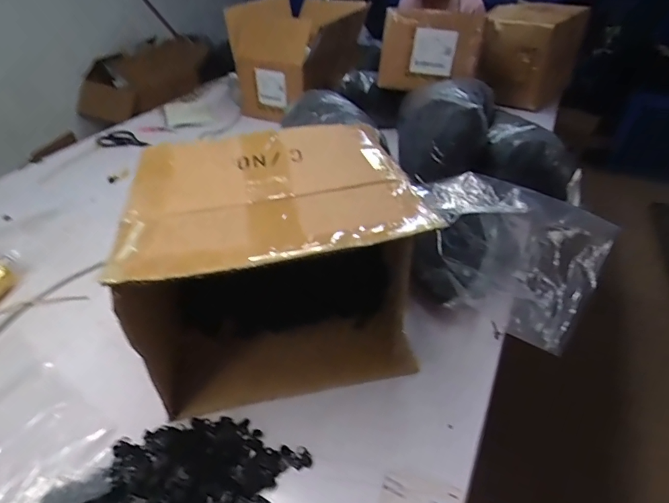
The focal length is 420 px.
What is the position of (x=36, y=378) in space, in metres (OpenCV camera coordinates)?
(-0.422, 0.180, 0.593)

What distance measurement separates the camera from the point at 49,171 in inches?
42.28

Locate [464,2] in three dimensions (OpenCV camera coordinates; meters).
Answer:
(0.605, -1.160, 1.953)

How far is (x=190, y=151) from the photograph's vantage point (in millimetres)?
595

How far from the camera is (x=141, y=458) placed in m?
0.500

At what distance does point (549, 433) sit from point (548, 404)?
0.330 feet

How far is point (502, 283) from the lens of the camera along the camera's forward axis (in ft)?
2.146

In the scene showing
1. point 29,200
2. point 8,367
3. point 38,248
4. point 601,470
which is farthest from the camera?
point 601,470

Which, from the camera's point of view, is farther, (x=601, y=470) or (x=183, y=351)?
(x=601, y=470)

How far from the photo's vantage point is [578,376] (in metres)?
1.636

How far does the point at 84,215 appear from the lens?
0.922 meters

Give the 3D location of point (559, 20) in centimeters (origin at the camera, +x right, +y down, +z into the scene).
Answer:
(69.5, -71.3, 129.3)

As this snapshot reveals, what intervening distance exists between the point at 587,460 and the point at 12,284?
1.819 meters

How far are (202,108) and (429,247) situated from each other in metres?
1.091

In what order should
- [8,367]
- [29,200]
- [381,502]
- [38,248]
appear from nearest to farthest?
[381,502] → [8,367] → [38,248] → [29,200]

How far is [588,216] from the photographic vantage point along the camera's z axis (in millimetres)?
640

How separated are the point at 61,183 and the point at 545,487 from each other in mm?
1799

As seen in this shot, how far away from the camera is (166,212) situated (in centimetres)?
49.3

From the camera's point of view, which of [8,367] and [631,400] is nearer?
[8,367]

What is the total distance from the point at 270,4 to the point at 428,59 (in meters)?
0.447

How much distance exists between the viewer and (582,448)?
154.1 centimetres

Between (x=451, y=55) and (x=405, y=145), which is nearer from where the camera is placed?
(x=405, y=145)

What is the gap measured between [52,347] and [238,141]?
406 mm
